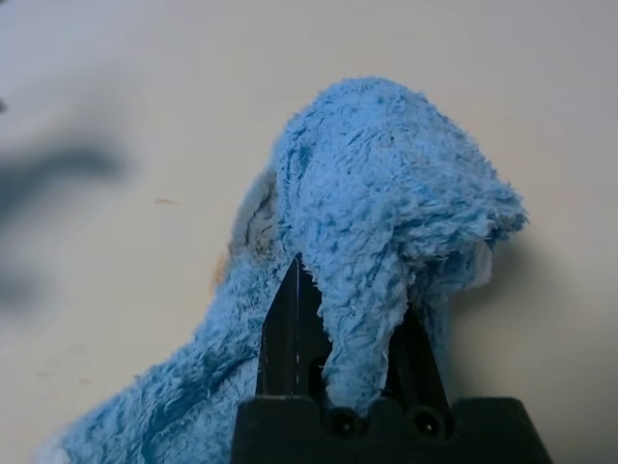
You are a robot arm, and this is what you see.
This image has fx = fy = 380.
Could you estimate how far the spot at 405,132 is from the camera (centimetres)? 8.8 centimetres
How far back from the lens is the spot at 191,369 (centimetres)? 11.1 centimetres
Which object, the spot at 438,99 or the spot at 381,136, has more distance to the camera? The spot at 438,99
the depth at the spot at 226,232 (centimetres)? 17.8 centimetres
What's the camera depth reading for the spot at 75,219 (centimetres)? 21.3 centimetres
